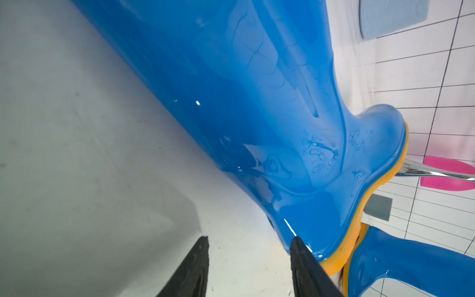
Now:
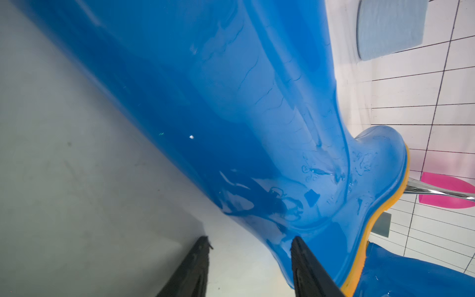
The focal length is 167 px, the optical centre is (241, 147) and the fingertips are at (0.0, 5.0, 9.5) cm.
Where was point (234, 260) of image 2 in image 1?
[233, 224]
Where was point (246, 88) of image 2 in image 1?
[244, 55]
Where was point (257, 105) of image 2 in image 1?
[255, 72]
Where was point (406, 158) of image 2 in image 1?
[404, 135]
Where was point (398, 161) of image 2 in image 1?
[397, 138]
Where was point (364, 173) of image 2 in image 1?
[361, 147]
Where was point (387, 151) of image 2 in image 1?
[385, 128]
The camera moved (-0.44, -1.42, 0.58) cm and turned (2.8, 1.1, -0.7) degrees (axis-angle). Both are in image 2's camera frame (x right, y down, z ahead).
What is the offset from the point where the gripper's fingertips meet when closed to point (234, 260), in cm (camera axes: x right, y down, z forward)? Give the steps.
Same point in image 1: (233, 224)
Lens distortion: small
Without the rotation = (233, 224) rotated by (-2.8, -1.1, 0.7) degrees = (229, 234)
Shift in y = 234 − 260 = -26 px
Pixels from centre = 234 − 147 = 87 px
Depth = (focal length × move down − pixels from centre × move ahead) / shift = (167 × (-1.42) − 87 × 0.58) / (-26) = (-237.14 − 50.46) / (-26) = -287.6 / (-26) = 11.1 cm
Right of the camera ≈ -0.4 cm
Down from the camera ≈ 7.0 cm
Offset = (right, down, depth) − fingertips = (-0.4, 7.0, 11.1) − (0.0, 5.0, 9.5) = (-0.4, 2.0, 1.6) cm
Would the fingertips close on that exact spot? no
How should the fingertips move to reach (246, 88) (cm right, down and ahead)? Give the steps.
Same point in image 1: (244, 55)
Lens distortion: small, but non-square pixels can throw off triangulation
Estimated depth ≈ 9.3 cm
Right of the camera ≈ 0.3 cm
Down from the camera ≈ -3.1 cm
Offset = (right, down, depth) − fingertips = (0.3, -3.1, 9.3) − (0.0, 5.0, 9.5) = (0.3, -8.1, -0.2) cm
Would the fingertips close on that exact spot? no
